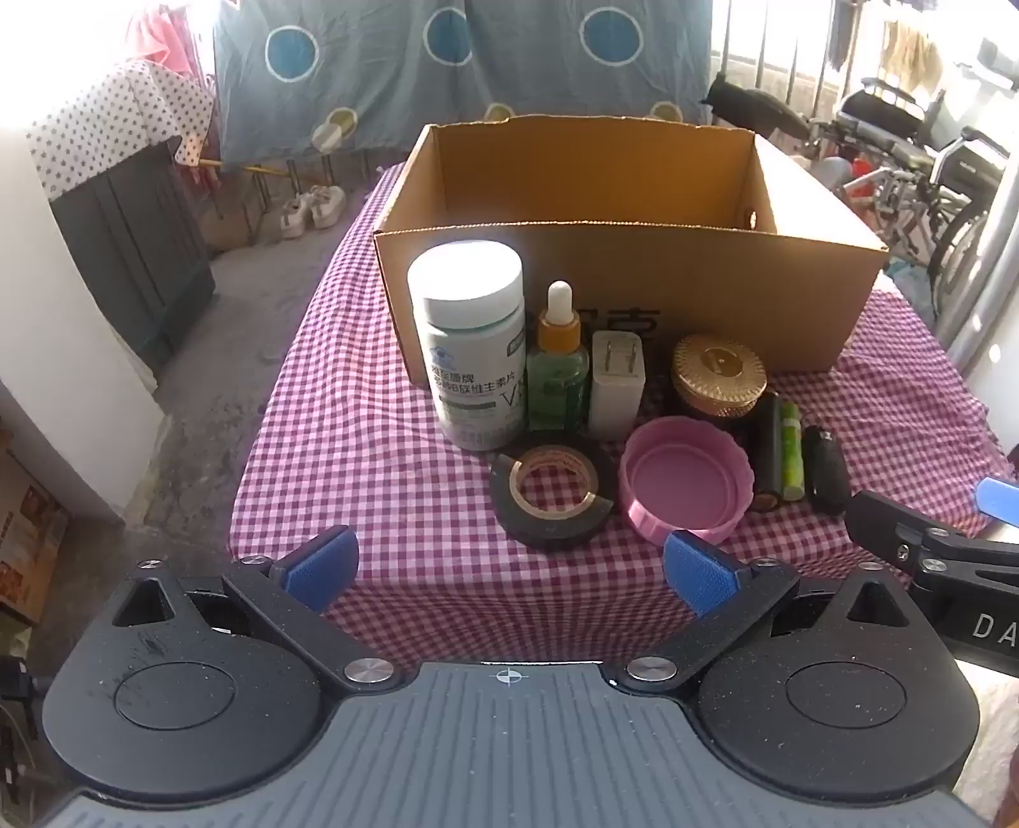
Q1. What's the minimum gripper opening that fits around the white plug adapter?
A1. 2.6 centimeters

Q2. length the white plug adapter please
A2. 5.9 centimeters

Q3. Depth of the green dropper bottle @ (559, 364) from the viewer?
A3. 22.1 centimeters

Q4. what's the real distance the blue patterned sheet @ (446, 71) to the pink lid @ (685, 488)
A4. 150.0 centimeters

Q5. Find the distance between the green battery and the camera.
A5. 22.9 centimeters

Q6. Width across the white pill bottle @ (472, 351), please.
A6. 4.7 centimeters

